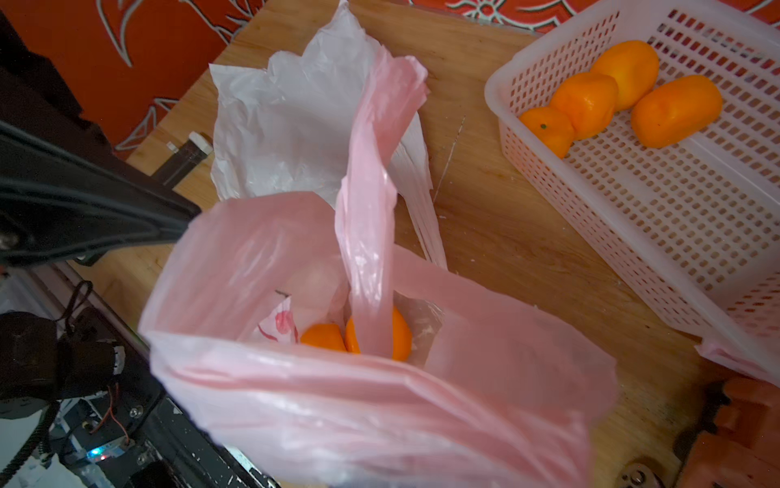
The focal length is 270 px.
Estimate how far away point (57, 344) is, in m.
0.332
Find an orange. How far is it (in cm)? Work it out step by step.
Pixel: (586, 95)
Opposite edges: (570, 77), (606, 125)
Size in the image = √((606 − 570)² + (125 − 77)²) = 60 px
Real size ≈ 7.1 cm
Distance from the camera = focal length × real size ÷ size in the image = 270 × 7.1 ÷ 60 = 31.9 cm
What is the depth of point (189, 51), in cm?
58.6
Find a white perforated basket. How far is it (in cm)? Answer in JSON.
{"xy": [675, 210], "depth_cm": 33.0}
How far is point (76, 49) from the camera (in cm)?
45.1
